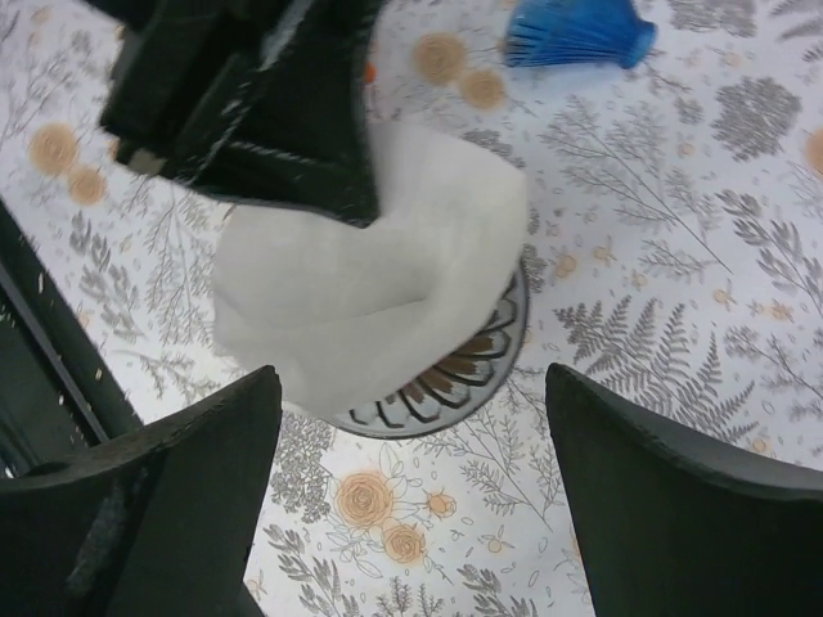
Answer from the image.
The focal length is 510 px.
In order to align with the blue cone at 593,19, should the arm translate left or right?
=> right
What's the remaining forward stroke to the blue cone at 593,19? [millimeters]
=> ~256mm
